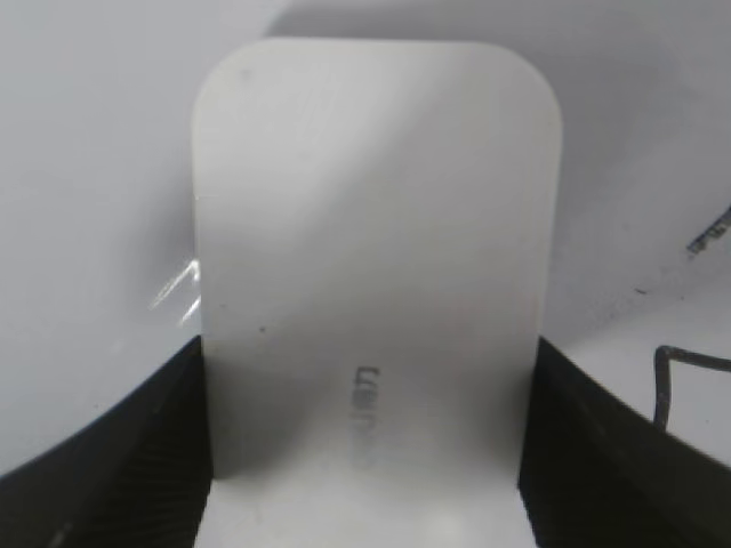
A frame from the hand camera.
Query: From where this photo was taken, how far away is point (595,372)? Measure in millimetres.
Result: 150 millimetres
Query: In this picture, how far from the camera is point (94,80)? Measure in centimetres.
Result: 13.2 centimetres
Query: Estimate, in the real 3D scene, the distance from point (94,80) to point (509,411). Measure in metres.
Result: 0.118 metres
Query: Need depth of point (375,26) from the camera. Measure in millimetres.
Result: 125 millimetres
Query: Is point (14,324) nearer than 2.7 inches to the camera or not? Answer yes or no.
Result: no
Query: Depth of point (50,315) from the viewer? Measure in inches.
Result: 6.1 inches
